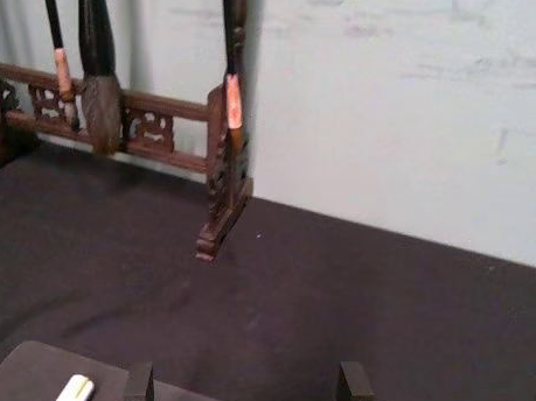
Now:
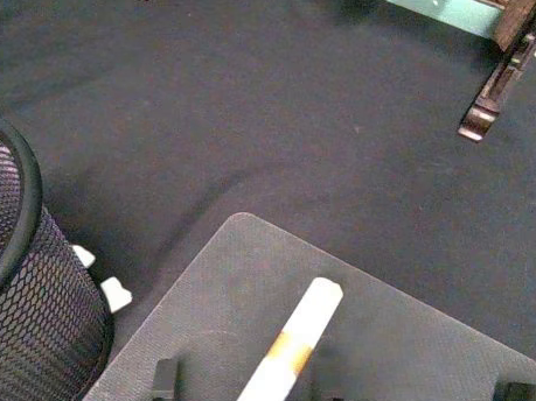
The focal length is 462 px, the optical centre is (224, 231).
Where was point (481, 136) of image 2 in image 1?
[213, 257]
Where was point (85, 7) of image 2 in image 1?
out of view
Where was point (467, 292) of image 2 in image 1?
[193, 367]
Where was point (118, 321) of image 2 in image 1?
out of view
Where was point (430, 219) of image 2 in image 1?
[170, 321]
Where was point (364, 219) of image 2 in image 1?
[122, 329]
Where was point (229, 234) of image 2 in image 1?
[15, 359]
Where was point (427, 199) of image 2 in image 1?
[170, 307]
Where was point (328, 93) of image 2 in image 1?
[104, 242]
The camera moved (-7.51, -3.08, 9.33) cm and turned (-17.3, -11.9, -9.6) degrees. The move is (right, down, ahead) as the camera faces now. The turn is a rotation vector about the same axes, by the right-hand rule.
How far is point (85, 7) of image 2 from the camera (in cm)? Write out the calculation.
Same point in image 1: out of view, so can't triangulate
Depth by eye ≈ 33.9 cm
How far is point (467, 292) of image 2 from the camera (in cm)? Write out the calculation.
Same point in image 1: (193, 367)
Lens distortion: small
With the camera's turn undone = (193, 367) rotated by (17.3, 11.9, 9.6) degrees = (279, 225)
Shift in x = 279 − 467 = -188 px
Pixels from centre = 279 − 224 = 55 px
Depth = (focal length × move right − pixels from centre × move ahead) ÷ shift = (462 × (-7.51) − 55 × 9.33) ÷ (-188) = (-3469.62 − 513.15) ÷ (-188) = -3982.77 ÷ (-188) = 21.2 cm
